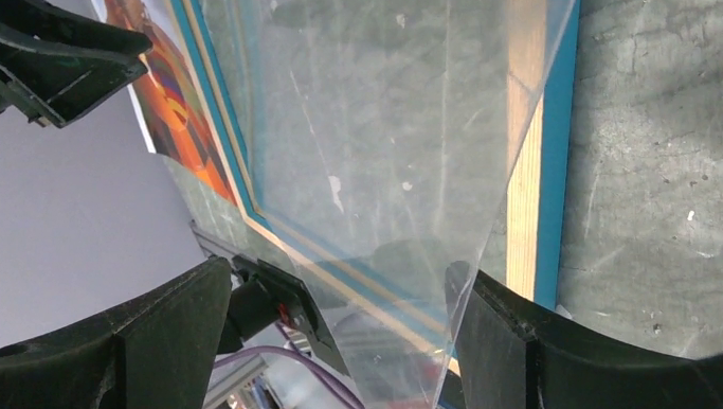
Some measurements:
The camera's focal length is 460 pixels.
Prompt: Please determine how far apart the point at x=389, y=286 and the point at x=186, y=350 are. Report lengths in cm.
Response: 24.8 cm

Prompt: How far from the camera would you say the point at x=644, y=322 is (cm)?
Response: 19.0 cm

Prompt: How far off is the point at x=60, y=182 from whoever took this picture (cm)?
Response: 67.6 cm

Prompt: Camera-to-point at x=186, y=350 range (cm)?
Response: 10.8 cm

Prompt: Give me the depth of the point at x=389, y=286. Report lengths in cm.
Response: 34.7 cm

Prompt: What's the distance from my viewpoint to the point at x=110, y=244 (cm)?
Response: 73.0 cm

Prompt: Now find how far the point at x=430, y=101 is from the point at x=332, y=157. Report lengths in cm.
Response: 11.2 cm

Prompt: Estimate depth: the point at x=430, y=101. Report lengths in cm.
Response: 22.5 cm

